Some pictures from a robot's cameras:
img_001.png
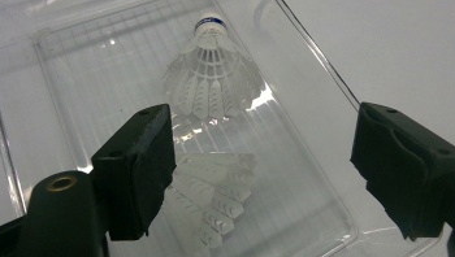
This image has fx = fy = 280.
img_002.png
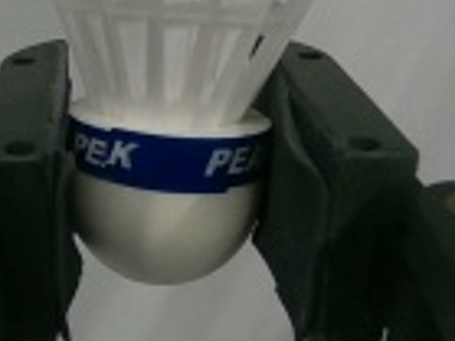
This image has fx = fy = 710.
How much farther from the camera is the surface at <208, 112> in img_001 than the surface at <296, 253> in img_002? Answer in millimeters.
125 millimetres
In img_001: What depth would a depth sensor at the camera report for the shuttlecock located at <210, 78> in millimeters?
about 219 millimetres
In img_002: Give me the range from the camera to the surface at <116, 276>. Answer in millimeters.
about 157 millimetres
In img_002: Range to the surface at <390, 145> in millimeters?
about 85 millimetres
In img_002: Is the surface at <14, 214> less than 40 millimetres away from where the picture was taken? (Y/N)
N
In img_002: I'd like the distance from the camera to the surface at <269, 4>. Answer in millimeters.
about 82 millimetres
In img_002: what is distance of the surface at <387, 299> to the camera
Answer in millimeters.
about 87 millimetres
